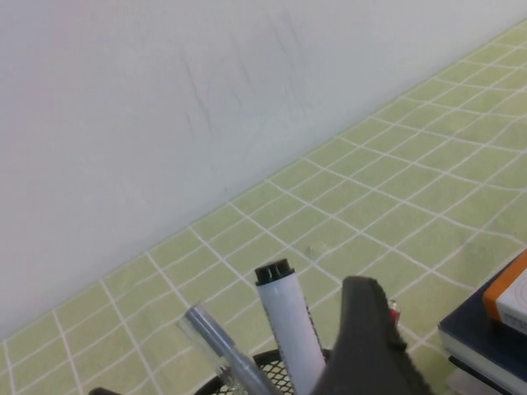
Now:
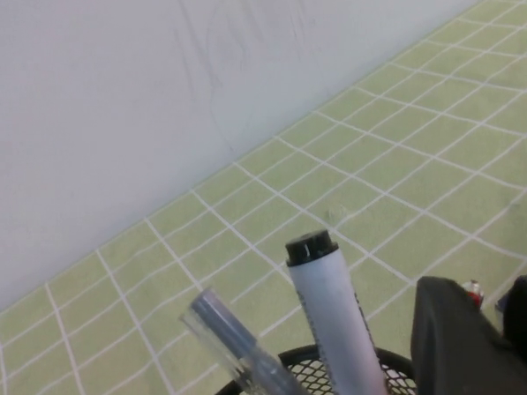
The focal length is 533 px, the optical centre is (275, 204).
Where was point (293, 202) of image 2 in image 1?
[280, 238]
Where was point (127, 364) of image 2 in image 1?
[126, 381]
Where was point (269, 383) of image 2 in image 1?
[244, 376]
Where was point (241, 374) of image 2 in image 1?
[223, 371]
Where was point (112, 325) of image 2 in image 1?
[113, 347]
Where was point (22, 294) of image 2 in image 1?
[31, 319]
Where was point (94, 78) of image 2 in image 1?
[106, 125]
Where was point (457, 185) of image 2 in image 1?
[422, 226]
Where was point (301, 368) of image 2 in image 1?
[270, 367]
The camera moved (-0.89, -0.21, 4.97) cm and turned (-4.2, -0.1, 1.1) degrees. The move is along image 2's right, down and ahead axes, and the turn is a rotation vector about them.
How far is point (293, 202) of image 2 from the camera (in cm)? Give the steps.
Same point in image 1: (280, 238)
Lens distortion: small
Corrected for the turn = (280, 238) rotated by (4.2, 0.1, -1.1) degrees = (281, 199)
Parallax in x = 281 - 293 = -12 px
Pixels from centre = 281 - 275 = 6 px
Depth = (focal length * move right - pixels from centre * move ahead) / parallax = (533 * (-0.89) - 6 * 4.97) / (-12) = (-474.37 - 29.82) / (-12) = -504.19 / (-12) = 42.0 cm
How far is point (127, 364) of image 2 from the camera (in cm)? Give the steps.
Same point in image 1: (126, 381)
Lens distortion: small
Corrected for the turn = (126, 381) rotated by (4.2, 0.1, -1.1) degrees = (133, 341)
Parallax in y = 341 - 364 = -23 px
Pixels from centre = 341 - 204 = 137 px
Depth = (focal length * move down - pixels from centre * move ahead) / parallax = (533 * (-0.21) - 137 * 4.97) / (-23) = (-111.93 - 680.89) / (-23) = -792.82 / (-23) = 34.5 cm
